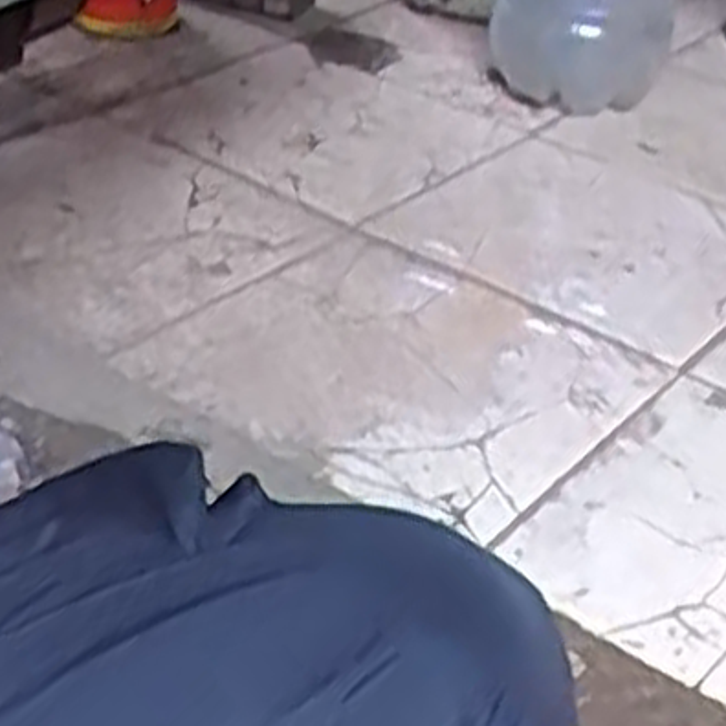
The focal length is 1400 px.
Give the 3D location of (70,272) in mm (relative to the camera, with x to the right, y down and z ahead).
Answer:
(-281, -87, 1347)

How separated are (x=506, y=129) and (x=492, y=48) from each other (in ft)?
0.400

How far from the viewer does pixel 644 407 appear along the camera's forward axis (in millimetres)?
1288

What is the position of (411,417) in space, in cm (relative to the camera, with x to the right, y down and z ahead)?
(4.2, 4.7, 121.9)

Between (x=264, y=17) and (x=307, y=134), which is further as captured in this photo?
(x=264, y=17)

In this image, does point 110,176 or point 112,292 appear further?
point 110,176

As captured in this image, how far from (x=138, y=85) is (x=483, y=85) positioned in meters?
0.426

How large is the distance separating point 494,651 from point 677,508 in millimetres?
815

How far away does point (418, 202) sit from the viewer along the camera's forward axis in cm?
155.1

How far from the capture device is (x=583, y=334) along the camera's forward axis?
1.378 m

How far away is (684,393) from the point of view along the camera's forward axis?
1.303m

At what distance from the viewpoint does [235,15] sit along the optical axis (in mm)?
1864

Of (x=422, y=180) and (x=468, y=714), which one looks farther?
(x=422, y=180)

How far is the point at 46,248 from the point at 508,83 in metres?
0.635

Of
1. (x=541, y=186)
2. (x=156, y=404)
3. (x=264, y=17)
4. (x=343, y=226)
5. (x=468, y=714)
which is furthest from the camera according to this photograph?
(x=264, y=17)

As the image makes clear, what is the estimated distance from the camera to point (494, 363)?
4.349ft

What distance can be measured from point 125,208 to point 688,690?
778mm

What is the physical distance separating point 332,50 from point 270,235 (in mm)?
499

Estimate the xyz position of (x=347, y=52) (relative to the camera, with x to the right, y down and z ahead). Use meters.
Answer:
(-0.020, -0.403, 1.844)

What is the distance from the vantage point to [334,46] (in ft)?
6.129

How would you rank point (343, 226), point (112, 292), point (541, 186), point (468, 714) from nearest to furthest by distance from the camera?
point (468, 714) → point (112, 292) → point (343, 226) → point (541, 186)

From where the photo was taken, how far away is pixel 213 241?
143.2 cm

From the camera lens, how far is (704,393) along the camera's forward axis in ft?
4.286
